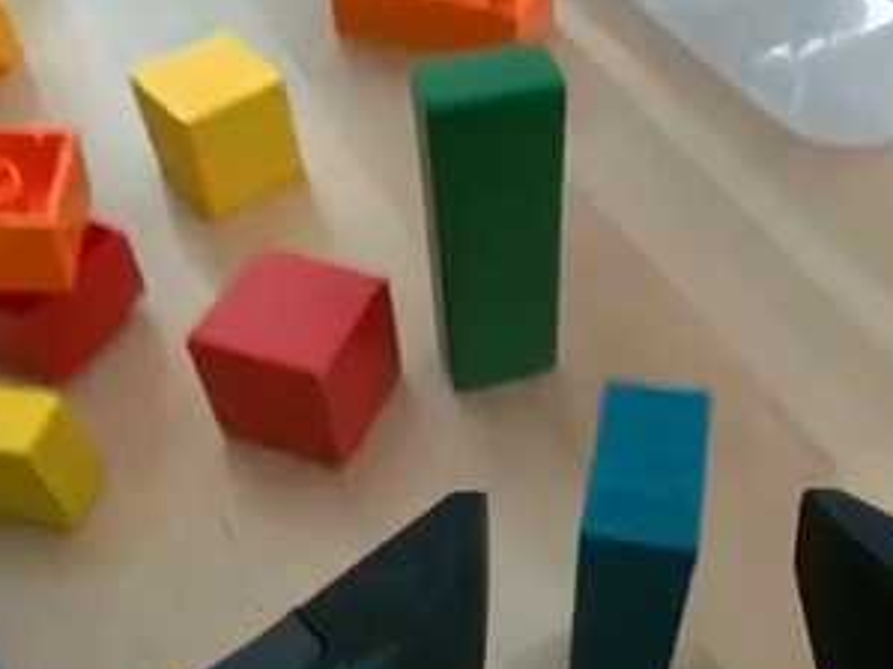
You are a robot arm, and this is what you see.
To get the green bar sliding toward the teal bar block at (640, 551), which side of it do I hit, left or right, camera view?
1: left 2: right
1
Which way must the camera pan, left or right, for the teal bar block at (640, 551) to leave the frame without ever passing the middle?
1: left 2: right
1
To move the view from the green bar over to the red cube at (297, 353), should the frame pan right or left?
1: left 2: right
1
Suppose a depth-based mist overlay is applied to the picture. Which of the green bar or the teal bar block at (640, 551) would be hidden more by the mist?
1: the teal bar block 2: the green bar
2
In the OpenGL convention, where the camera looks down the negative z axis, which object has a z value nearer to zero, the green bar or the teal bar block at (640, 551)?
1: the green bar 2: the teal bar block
2
